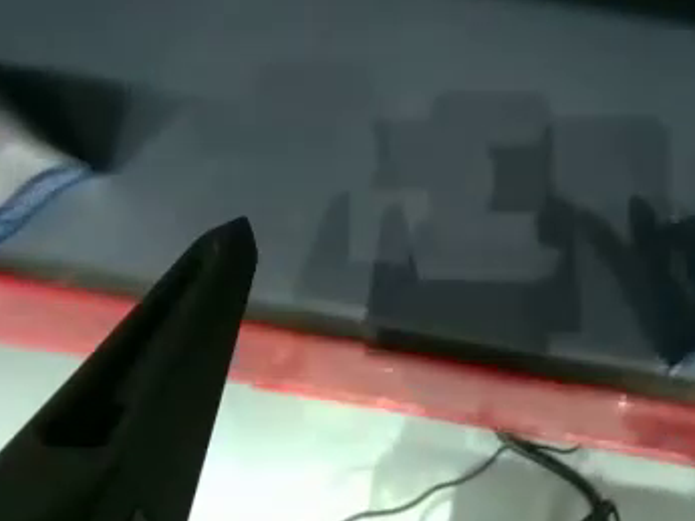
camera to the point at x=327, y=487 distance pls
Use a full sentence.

The camera is separated from the point at x=327, y=487 by 44.2in.

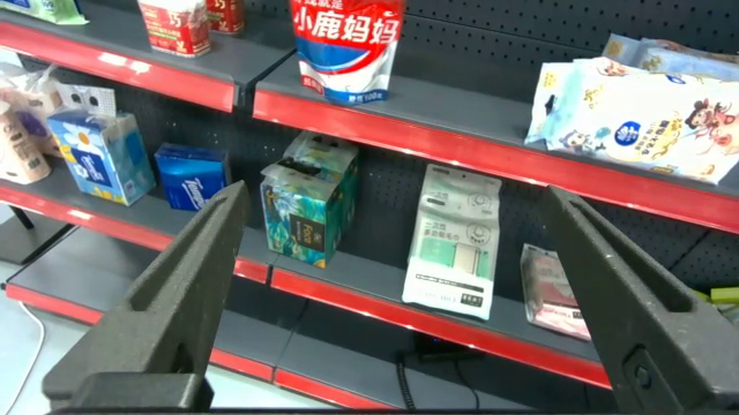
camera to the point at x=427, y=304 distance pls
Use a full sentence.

The camera is separated from the point at x=427, y=304 by 29.2in.

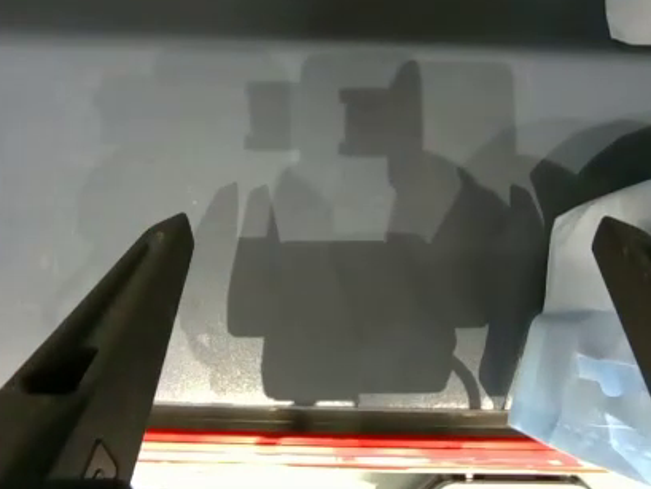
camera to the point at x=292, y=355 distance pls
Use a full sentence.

The camera is separated from the point at x=292, y=355 by 7.4in.

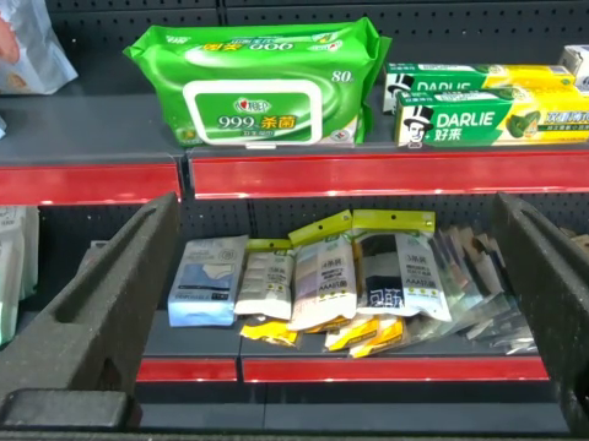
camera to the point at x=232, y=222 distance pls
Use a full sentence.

The camera is separated from the point at x=232, y=222 by 33.5in.

